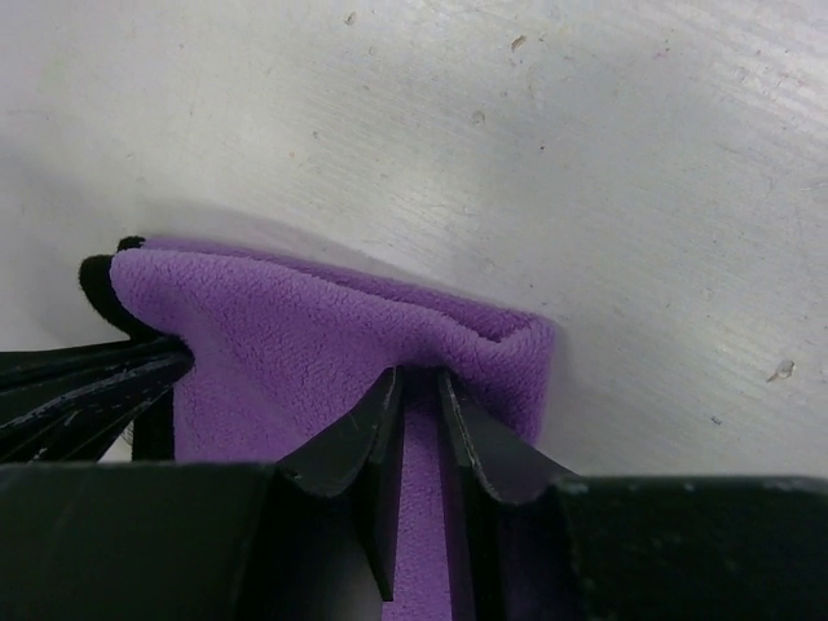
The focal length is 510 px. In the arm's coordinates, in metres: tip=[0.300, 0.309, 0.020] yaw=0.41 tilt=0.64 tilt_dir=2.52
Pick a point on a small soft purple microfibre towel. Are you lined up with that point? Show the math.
Small soft purple microfibre towel: pixel (291, 337)
Going straight down, the gripper lands at: (419, 379)
Gap right in the picture ~ -0.045 m
Gap up in the picture ~ 0.007 m
Picture right, in the arm's axes = (cos(yaw), sin(yaw)) = (cos(0.41), sin(0.41)) = (0.917, 0.399)
Picture up, in the arm's axes = (-sin(yaw), cos(yaw)) = (-0.399, 0.917)
Move = gap right * picture right + gap up * picture up = -0.045 * (0.917, 0.399) + 0.007 * (-0.399, 0.917) = (-0.044, -0.012) m
Target = tip + move = (0.300, 0.309) + (-0.044, -0.012) = (0.256, 0.297) m
Length of the move = sqrt((-0.044)**2 + (-0.012)**2) = 0.046 m
Lined up (within 0.02 m)? 0.046 >= 0.02, so no
